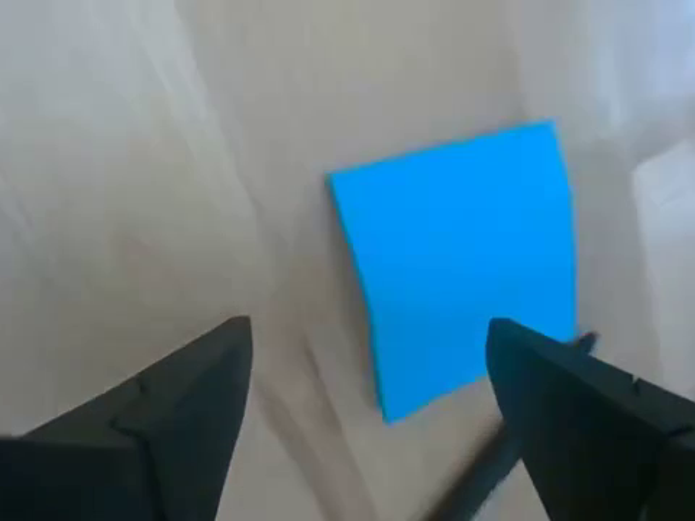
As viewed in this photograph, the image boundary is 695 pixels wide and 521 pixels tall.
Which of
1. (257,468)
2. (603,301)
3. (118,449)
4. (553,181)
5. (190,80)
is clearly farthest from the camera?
(603,301)

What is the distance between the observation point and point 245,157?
11.6 cm

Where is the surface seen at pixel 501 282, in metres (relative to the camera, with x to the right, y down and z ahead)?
(0.049, 0.007, 0.151)

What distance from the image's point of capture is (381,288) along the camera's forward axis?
134mm

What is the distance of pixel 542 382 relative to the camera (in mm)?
85

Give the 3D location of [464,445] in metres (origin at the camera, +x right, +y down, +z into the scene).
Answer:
(0.040, 0.064, 0.162)

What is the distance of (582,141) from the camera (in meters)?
0.16

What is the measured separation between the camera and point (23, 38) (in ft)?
0.30

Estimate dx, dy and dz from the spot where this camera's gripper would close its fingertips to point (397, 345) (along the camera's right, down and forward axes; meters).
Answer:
(0.007, 0.007, 0.030)

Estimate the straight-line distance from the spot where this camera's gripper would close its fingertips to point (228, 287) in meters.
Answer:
0.04

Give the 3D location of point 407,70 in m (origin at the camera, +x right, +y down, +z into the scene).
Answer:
(0.017, -0.053, 0.131)

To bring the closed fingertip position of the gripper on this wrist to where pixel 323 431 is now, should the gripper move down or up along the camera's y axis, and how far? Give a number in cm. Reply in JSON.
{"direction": "down", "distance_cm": 3.2}

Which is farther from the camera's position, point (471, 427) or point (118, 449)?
point (471, 427)

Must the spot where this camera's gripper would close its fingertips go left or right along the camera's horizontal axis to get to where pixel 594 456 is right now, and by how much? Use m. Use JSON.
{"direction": "right", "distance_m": 0.030}

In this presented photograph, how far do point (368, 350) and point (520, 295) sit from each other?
55 mm

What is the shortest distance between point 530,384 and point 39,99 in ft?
0.38

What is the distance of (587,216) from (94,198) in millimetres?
157

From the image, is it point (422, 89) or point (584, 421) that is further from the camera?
point (422, 89)

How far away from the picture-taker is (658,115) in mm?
177

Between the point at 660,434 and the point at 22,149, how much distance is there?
0.400 ft

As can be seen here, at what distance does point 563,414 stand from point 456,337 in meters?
0.07

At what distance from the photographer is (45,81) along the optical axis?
0.10m

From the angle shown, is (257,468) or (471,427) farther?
(471,427)

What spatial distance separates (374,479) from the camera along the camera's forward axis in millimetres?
148

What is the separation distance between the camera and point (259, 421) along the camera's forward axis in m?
0.13

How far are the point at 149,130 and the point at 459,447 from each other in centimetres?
13.8

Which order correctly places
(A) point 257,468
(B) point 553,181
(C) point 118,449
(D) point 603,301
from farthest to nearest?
1. (D) point 603,301
2. (B) point 553,181
3. (A) point 257,468
4. (C) point 118,449
